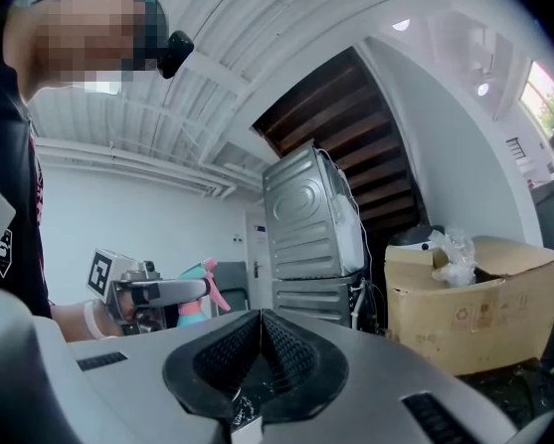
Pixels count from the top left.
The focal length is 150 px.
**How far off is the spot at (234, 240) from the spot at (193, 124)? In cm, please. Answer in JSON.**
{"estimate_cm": 171.6}

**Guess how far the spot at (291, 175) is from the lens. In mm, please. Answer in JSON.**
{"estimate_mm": 972}

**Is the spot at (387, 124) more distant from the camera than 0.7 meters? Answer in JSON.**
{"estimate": true}

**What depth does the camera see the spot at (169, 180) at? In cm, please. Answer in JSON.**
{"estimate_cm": 179.5}

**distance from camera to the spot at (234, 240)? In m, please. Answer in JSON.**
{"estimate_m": 2.377}

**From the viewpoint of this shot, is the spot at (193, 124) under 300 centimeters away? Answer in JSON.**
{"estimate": true}

